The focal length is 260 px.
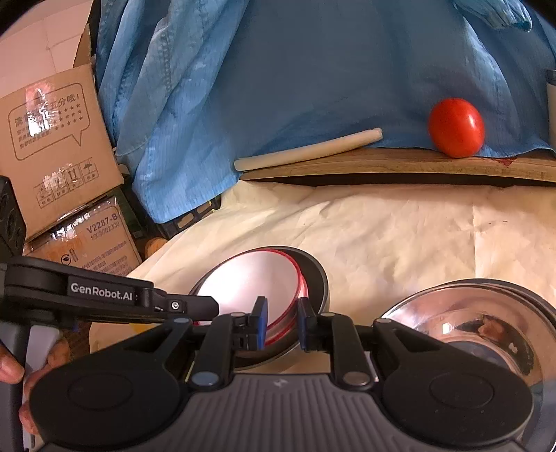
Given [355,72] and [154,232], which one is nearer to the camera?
[355,72]

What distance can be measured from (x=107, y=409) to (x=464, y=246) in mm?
285

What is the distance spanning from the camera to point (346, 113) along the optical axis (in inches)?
13.13

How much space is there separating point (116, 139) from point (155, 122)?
75mm

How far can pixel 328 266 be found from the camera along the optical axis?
26.4 centimetres

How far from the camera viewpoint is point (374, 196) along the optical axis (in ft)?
1.07

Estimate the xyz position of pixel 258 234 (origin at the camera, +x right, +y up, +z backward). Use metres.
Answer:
(-0.029, 0.008, -0.357)

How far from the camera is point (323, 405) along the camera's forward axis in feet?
0.15

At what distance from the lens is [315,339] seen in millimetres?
96

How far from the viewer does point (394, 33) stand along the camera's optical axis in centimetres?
21.5

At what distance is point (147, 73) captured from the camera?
197 mm

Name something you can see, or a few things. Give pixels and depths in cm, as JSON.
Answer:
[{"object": "wooden board", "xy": [399, 167], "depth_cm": 27.0}, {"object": "shiny metal bowl", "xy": [468, 327], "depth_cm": 13.4}, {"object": "pale stick", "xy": [306, 151], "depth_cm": 35.1}, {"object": "red tomato", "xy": [455, 126], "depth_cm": 20.6}]

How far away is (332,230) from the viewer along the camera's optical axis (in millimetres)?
315

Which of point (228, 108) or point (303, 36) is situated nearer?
point (303, 36)

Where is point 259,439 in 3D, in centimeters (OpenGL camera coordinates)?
(-0.4, -3.7, -3.7)

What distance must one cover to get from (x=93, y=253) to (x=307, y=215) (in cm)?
31.7

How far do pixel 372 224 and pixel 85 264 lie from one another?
39.4cm
